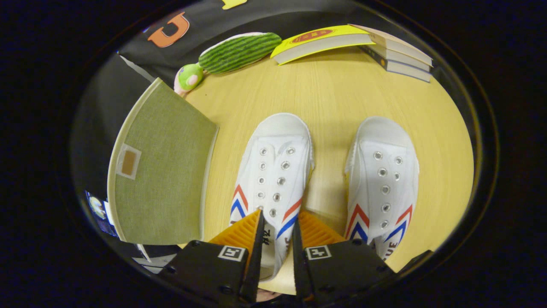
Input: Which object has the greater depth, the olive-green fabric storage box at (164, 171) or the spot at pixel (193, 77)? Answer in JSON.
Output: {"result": "spot at pixel (193, 77)"}
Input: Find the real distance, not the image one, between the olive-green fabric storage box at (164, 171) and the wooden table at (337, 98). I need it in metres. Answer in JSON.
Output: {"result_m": 0.295}
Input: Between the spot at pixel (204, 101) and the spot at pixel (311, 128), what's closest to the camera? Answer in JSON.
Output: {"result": "spot at pixel (311, 128)"}
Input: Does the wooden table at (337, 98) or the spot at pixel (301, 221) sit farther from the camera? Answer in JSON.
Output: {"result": "wooden table at (337, 98)"}
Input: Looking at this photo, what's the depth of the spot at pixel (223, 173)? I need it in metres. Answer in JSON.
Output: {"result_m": 0.222}
